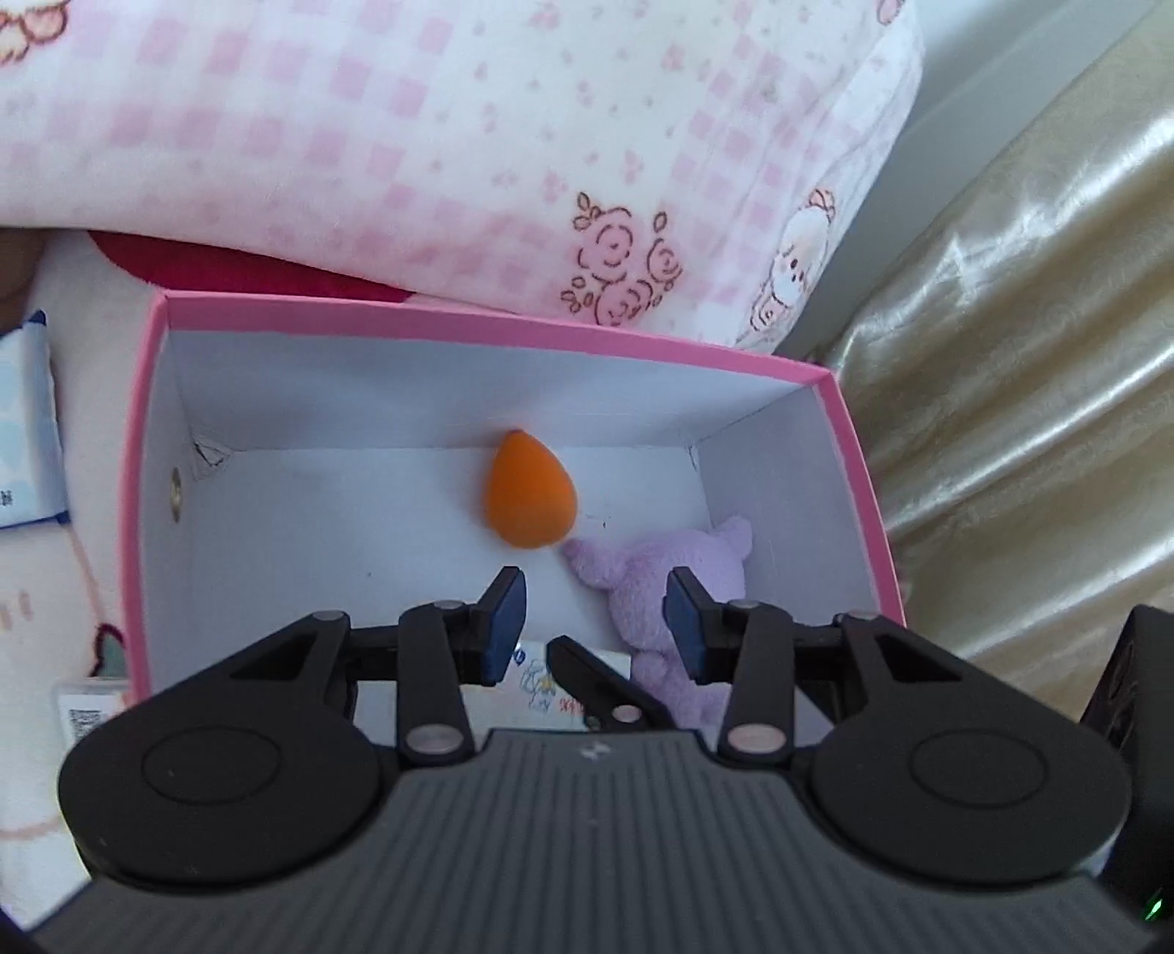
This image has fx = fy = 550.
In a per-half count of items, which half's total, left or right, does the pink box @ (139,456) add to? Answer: left
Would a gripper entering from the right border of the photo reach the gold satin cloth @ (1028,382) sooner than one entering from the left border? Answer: yes
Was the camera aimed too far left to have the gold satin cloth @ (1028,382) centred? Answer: yes
